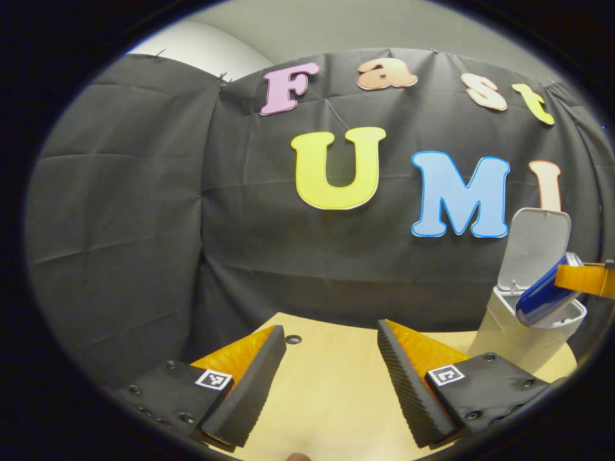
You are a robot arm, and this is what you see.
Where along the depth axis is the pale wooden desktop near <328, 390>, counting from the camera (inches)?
14.4 in
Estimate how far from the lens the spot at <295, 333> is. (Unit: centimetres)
66.0 cm
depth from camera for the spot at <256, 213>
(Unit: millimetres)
888 mm
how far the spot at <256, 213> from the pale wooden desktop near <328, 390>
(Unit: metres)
0.800 m
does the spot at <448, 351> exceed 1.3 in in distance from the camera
yes
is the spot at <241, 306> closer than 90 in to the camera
yes
